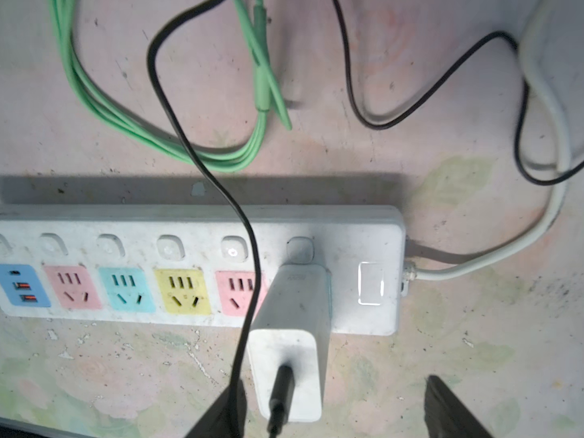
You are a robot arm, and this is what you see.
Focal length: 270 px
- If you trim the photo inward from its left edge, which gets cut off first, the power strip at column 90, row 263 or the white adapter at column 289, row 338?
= the power strip
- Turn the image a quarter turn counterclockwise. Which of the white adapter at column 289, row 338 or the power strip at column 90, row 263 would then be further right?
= the white adapter
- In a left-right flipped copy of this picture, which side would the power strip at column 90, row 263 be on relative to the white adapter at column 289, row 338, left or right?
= right
